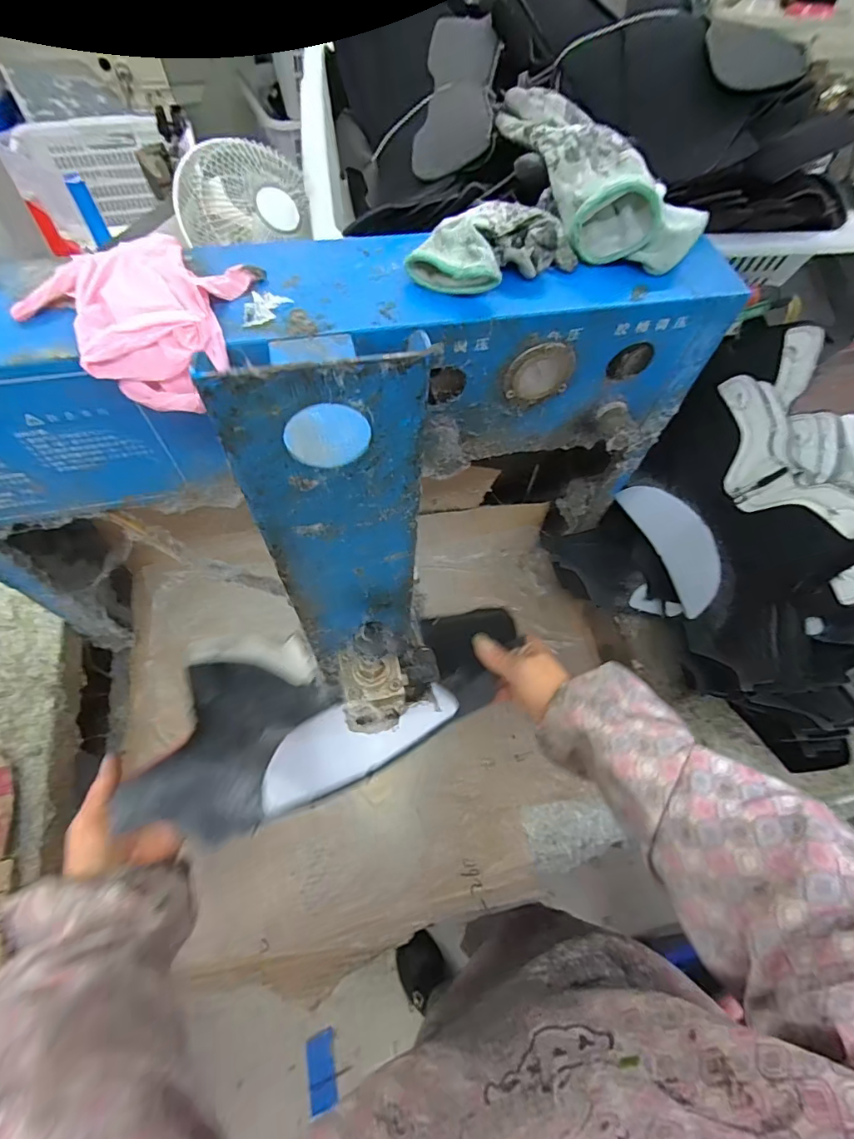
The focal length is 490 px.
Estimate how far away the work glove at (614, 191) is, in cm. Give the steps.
Edges: (500, 105), (675, 267)
Physical size ≈ 19.0 cm
Size in the image = √((675 − 500)² + (267 − 105)²) = 238 px
Distance = focal length × physical size ÷ size in the image = 490 × 19.0 ÷ 238 = 39.1 cm
